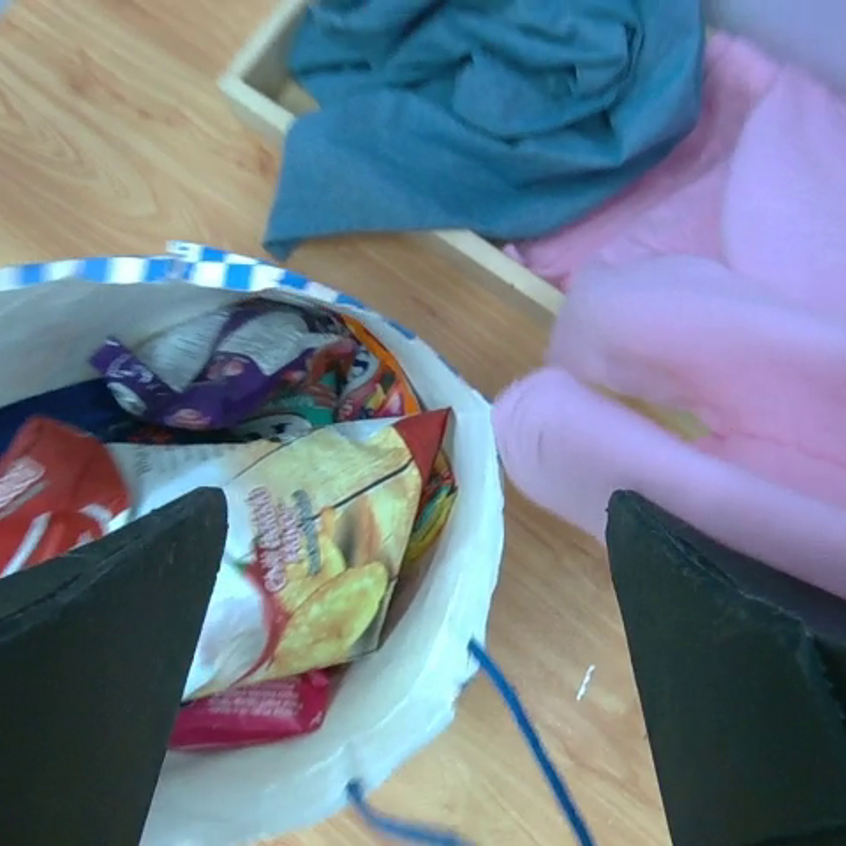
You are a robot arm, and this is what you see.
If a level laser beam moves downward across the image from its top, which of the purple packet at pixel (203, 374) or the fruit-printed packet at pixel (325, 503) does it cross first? The purple packet
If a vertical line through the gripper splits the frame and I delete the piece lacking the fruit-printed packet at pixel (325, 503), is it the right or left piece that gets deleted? Right
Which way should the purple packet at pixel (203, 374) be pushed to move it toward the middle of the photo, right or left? Right
